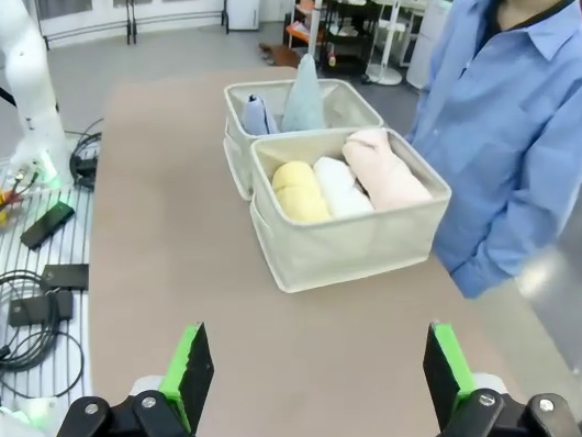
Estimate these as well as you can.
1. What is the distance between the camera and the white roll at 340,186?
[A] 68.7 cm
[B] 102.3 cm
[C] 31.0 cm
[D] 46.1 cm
A
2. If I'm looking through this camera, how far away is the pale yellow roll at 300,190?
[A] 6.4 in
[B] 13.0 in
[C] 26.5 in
C
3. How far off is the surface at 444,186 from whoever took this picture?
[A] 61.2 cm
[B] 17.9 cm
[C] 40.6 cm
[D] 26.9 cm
A
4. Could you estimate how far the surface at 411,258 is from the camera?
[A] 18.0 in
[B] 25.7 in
B
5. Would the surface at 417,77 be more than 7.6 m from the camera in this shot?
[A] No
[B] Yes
A
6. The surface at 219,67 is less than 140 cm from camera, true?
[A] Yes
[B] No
B
